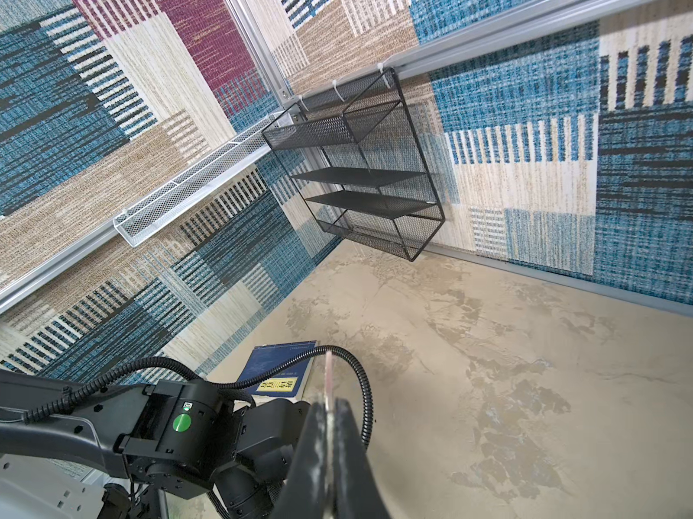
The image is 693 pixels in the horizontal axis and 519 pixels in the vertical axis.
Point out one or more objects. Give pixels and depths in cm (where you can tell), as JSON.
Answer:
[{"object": "blue booklet", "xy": [268, 356], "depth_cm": 67.0}, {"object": "key", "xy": [328, 373]}]

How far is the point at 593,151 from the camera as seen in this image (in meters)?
0.403

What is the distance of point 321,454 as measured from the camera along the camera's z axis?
0.236 feet

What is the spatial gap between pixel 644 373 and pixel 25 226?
100.9 centimetres

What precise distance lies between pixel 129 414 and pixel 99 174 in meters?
0.540

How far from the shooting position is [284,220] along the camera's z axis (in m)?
0.863

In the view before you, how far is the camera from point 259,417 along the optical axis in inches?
10.60

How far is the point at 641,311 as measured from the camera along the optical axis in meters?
0.432

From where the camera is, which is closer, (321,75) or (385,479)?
(385,479)

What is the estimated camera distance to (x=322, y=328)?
0.679 meters

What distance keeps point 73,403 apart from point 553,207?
0.651m

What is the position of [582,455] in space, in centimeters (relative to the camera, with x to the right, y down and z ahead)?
(26.7, 20.9, 35.2)

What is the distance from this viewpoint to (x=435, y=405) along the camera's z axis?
45.4 cm

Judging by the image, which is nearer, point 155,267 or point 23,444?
point 23,444

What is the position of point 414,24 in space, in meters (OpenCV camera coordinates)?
(0.100, -0.329, 0.439)

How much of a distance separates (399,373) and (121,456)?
0.398 metres

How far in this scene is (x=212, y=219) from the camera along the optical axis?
737 millimetres

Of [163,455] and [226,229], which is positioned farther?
[226,229]
